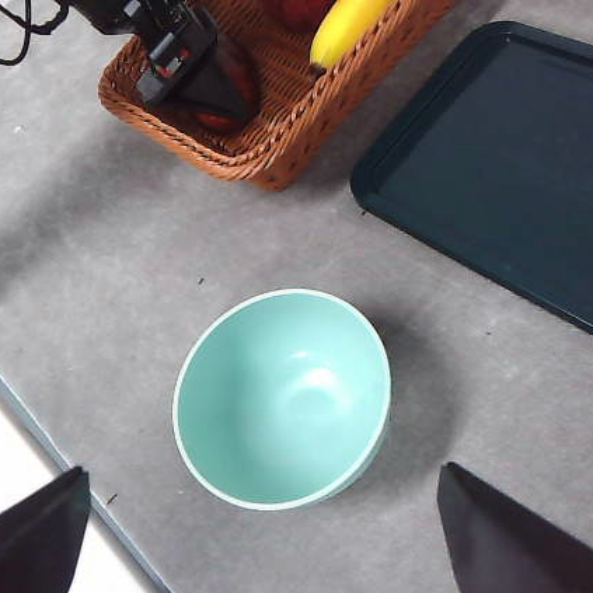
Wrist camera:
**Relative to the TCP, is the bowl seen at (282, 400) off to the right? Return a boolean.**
True

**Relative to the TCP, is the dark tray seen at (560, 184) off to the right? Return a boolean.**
True

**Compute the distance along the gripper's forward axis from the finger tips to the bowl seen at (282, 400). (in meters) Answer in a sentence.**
Along the gripper's pointing direction, the bowl seen at (282, 400) lies ahead of the fingertips by 0.226 m.

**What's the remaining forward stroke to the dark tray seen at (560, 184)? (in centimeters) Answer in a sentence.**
Measured along the approach axis, the fingertips are short of the dark tray seen at (560, 184) by 27.1 cm.

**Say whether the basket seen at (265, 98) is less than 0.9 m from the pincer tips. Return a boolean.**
True

